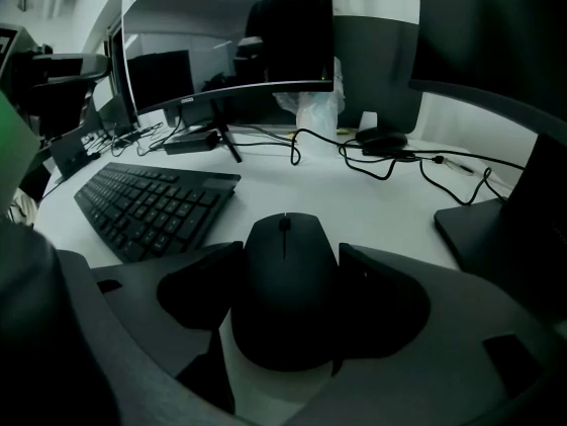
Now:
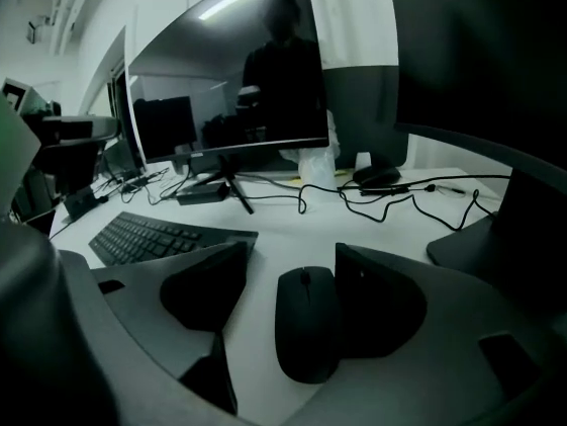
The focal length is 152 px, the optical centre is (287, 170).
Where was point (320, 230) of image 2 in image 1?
[314, 182]
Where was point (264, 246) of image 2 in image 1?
[246, 193]
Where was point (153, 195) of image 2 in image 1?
[142, 147]
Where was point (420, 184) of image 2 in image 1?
[428, 154]
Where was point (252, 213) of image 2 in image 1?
[240, 161]
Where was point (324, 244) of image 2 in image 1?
[317, 196]
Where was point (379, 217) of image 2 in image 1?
[382, 174]
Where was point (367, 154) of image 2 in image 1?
[374, 114]
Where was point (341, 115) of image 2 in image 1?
[349, 68]
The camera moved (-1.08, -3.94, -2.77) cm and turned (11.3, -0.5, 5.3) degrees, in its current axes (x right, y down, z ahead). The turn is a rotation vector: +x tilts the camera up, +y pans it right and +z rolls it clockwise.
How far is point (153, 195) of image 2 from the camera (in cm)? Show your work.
Match in image 1: (142, 147)
Lens distortion: too large to triangulate
Depth ≈ 43.3 cm
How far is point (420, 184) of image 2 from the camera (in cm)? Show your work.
Match in image 1: (428, 154)
Lens distortion: too large to triangulate
Depth ≈ 26.7 cm
